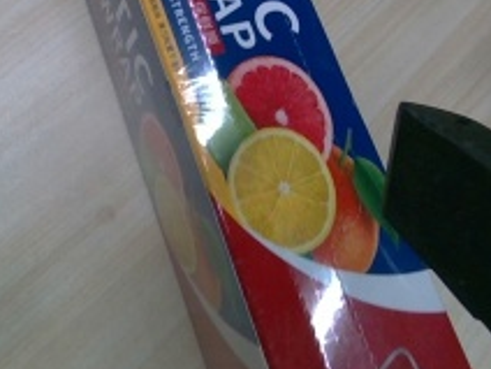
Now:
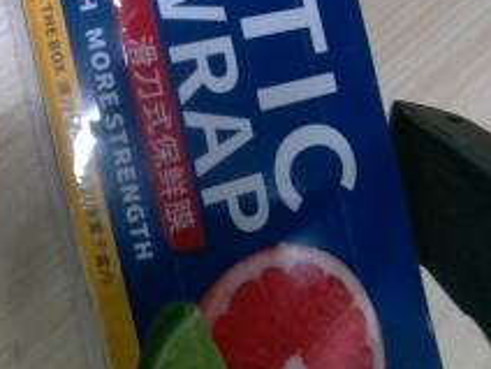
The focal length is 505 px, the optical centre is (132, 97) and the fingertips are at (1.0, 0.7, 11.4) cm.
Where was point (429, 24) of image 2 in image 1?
[354, 0]
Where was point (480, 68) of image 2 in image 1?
[394, 26]
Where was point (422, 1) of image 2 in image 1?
out of view
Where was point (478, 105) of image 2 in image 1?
[396, 51]
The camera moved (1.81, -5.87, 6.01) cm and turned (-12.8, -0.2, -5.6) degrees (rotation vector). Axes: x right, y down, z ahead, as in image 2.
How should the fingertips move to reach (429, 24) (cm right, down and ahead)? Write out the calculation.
Same point in image 1: (354, 0)
Lens distortion: small
With the camera's turn undone = (354, 0) rotated by (12.8, 0.2, 5.6) degrees = (386, -100)
Shift in y = -100 − 24 = -124 px
Pixels from centre = -100 − 97 = -197 px
Depth = (focal length × move down − pixels from centre × move ahead) / shift = (505 × (-5.87) − (-197) × 6.01) / (-124) = (-2964.35 − (-1183.97)) / (-124) = -1780.38 / (-124) = 14.4 cm
Right of the camera = (x − centre x) × depth / focal length = (429 − 132) × 14.4 / 505 = 8.5 cm
Down from the camera = (y − centre y) × depth / focal length = (24 − 97) × 14.4 / 505 = -2.1 cm
Offset = (right, down, depth) − fingertips = (8.5, -2.1, 14.4) − (1.0, 0.7, 11.4) = (7.5, -2.8, 3.0) cm
Would closing now pinch that exact spot? no
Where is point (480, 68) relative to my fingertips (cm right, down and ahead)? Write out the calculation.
Same point in image 1: (394, 26)
Lens distortion: small
With the camera's turn undone = (394, 26) rotated by (12.8, 0.2, 5.6) degrees = (422, -67)
Shift in y = -67 − 68 = -135 px
Pixels from centre = -67 − 97 = -164 px
Depth = (focal length × move down − pixels from centre × move ahead) / shift = (505 × (-5.87) − (-164) × 6.01) / (-135) = (-2964.35 − (-985.64)) / (-135) = -1978.71 / (-135) = 14.7 cm
Right of the camera ≈ 10.3 cm
Down from the camera ≈ -0.9 cm
Offset = (right, down, depth) − fingertips = (10.3, -0.9, 14.7) − (1.0, 0.7, 11.4) = (9.3, -1.6, 3.3) cm
Would closing now pinch that exact spot? no
